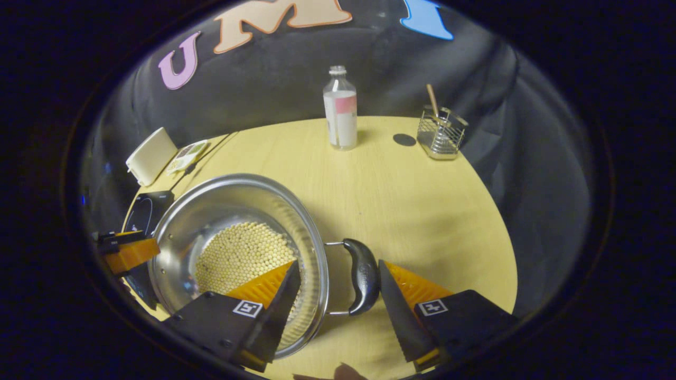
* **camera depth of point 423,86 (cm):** 32.5
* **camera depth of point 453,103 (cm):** 34.8
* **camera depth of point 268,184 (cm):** 17.3
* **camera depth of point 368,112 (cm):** 42.5
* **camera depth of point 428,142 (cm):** 29.7
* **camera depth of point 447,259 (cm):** 17.8
